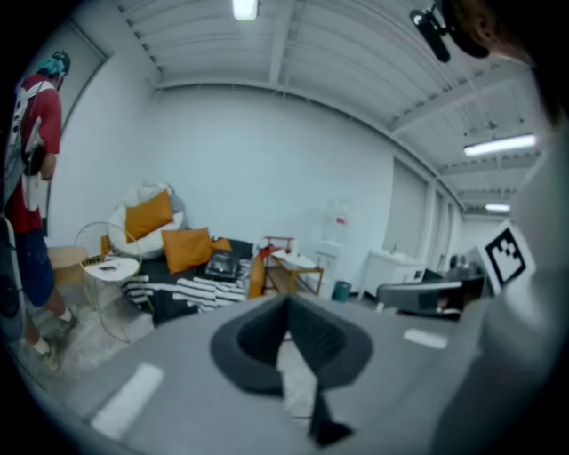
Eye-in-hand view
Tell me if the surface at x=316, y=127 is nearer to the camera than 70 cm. no
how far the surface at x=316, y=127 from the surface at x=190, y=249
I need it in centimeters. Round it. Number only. 205
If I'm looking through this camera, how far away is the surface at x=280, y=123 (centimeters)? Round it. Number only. 144
